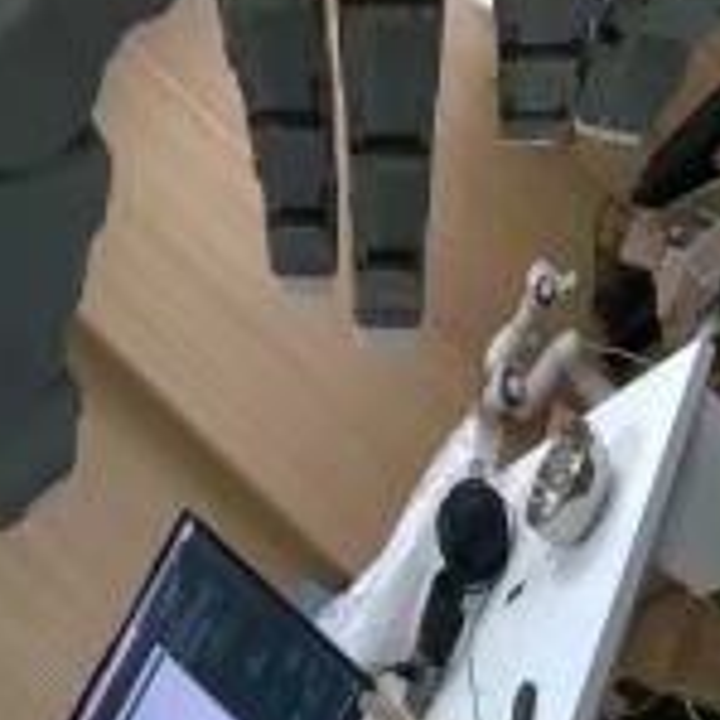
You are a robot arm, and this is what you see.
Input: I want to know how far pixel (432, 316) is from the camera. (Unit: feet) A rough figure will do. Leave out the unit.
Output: 10
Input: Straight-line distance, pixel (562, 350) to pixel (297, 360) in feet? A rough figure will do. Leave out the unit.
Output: 3
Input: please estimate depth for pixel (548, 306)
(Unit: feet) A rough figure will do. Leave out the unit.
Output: 9
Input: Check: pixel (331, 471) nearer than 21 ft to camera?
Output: yes
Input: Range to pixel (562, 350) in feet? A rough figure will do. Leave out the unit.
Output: 9
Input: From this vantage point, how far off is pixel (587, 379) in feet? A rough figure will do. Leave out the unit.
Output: 9
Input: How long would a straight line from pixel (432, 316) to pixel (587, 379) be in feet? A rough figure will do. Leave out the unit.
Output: 2
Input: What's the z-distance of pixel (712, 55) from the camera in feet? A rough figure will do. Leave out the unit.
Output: 9
